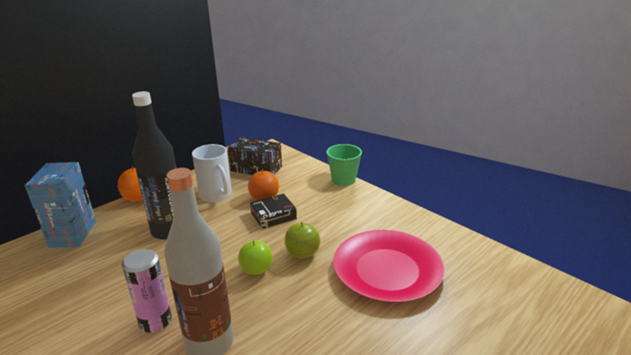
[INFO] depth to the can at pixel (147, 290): 701 mm
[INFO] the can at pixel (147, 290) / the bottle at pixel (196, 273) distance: 134 mm
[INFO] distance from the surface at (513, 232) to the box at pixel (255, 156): 1876 mm
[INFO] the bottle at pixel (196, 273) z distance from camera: 618 mm
